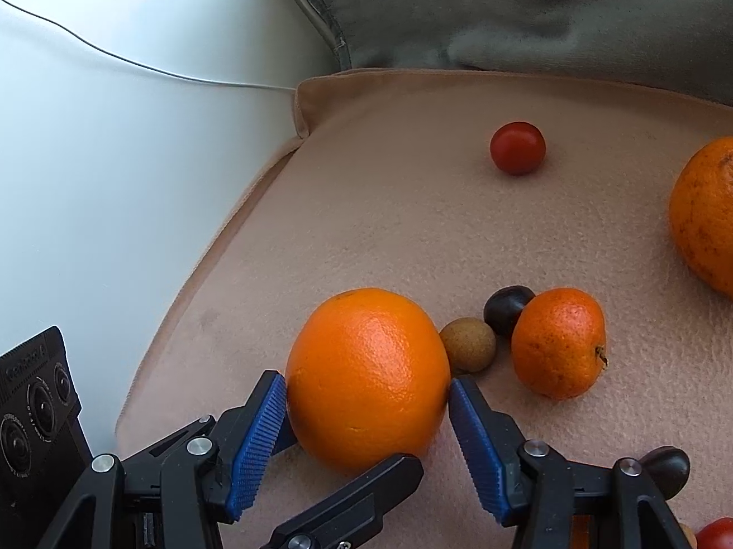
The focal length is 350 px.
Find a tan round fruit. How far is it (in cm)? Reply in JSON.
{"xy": [468, 345], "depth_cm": 13.3}
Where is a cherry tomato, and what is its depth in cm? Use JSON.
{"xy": [518, 147], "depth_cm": 16.3}
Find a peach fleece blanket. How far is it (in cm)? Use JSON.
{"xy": [390, 231], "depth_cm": 20.4}
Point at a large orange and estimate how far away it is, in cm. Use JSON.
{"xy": [367, 379], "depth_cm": 10.7}
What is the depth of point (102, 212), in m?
0.215
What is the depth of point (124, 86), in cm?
18.9
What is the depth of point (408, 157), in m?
0.230
